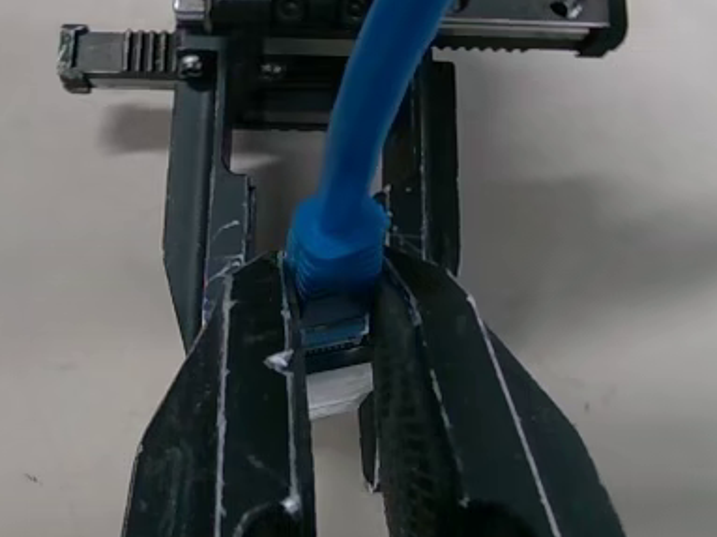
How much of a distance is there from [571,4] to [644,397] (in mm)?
71

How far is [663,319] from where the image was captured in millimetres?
151

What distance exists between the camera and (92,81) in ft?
0.449

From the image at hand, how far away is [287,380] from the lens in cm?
6.9

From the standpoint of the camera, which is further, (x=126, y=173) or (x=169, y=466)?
(x=126, y=173)

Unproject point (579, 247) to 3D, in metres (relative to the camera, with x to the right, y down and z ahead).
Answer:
(0.043, -0.004, 0.154)

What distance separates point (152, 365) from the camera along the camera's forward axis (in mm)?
131

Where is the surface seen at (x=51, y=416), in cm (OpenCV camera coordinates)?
(-5.3, 2.6, 12.5)

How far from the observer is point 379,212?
0.271 ft

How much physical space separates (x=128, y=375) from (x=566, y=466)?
0.086 m

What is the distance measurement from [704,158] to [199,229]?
0.368ft

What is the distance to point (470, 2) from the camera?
0.126m

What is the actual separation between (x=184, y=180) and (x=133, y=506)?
67 mm

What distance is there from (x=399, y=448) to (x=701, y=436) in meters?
0.087

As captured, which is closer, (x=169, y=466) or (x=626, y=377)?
(x=169, y=466)

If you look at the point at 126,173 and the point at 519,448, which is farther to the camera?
the point at 126,173

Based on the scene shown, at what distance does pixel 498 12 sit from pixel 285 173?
5.2cm

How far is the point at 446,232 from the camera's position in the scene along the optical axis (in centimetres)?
12.4

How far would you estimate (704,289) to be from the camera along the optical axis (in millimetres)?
155

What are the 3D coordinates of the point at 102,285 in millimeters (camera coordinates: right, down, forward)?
(-48, 3, 136)

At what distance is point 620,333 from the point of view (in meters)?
0.148
